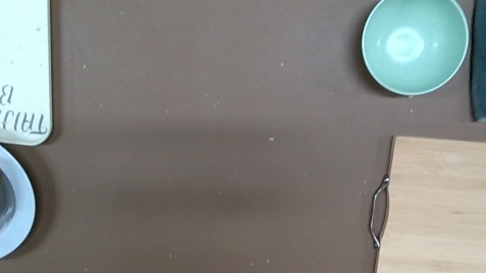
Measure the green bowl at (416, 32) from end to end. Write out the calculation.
Real size ≈ 13.2 cm
Endpoints: (378, 3), (452, 76)
Apparent size = √((452 − 378)² + (76 − 3)²) = 104 px
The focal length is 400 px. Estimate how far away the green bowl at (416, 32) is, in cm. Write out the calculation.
Distance from the camera = focal length × real size / apparent size = 400 × 13.2 / 104 = 50.8 cm
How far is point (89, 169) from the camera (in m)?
0.602
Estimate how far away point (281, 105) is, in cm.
56.8
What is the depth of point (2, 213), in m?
0.606
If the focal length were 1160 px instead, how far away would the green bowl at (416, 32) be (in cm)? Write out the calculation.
Distance from the camera = focal length × real size / apparent size = 1160 × 13.2 / 104 = 147.2 cm
